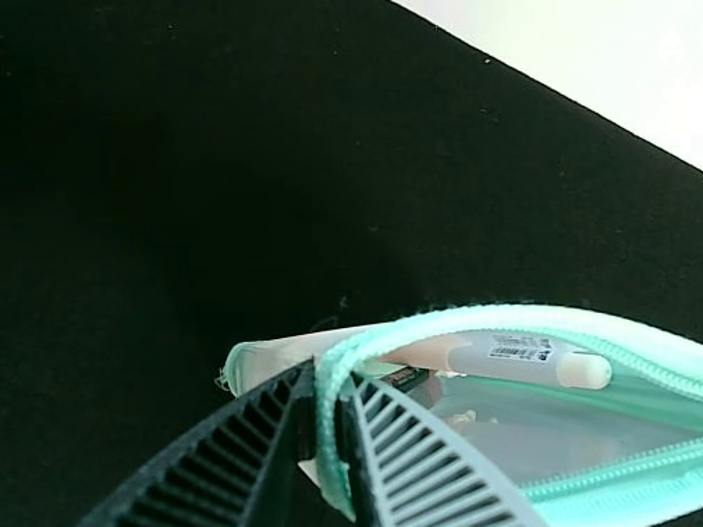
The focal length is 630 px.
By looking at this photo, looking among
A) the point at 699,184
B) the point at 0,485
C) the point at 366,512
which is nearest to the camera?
the point at 366,512

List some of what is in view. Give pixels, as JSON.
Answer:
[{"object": "pouch", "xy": [560, 427]}]

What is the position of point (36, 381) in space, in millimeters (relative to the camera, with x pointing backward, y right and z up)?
(-232, -114, -43)

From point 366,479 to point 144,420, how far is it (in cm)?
16.5

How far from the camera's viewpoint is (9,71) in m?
0.24

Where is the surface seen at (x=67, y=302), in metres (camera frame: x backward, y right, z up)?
(-0.236, -0.104, -0.014)

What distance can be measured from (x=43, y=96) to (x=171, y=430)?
132mm

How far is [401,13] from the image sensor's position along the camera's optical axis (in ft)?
0.87

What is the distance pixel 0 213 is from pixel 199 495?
7.26 inches

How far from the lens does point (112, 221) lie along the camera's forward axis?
0.787ft

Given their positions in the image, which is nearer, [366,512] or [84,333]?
[366,512]

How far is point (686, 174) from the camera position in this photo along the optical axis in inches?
11.34

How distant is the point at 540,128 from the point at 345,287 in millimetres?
110

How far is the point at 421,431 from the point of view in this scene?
10.6 centimetres

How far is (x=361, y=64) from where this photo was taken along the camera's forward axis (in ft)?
0.86

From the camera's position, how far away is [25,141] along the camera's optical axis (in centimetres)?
23.6

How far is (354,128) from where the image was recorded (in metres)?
0.26

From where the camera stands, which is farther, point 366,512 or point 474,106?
point 474,106
